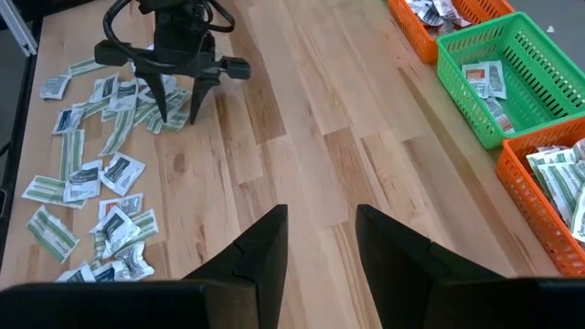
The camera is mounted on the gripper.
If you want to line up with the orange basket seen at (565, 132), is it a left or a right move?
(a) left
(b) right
(b) right
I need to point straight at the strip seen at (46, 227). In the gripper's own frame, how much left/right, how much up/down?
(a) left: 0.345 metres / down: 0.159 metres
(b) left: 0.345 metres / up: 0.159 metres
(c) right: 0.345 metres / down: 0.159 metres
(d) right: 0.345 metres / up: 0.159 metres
(a) left: 0.345 metres / down: 0.159 metres
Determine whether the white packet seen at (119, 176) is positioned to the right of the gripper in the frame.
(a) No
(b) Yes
(a) No
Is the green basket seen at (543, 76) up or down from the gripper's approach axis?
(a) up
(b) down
(a) up
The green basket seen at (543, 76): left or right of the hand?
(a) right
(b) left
(a) right
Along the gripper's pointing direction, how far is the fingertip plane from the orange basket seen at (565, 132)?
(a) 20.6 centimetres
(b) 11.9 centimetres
(a) 20.6 centimetres
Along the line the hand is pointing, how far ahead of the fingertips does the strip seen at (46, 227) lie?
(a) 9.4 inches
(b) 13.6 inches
(a) 9.4 inches
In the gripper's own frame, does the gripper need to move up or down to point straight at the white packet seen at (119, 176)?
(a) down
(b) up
(a) down
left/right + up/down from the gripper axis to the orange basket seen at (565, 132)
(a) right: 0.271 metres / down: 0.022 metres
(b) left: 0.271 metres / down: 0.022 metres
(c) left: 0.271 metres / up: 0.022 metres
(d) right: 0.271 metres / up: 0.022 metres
(a) right: 0.271 metres / down: 0.022 metres
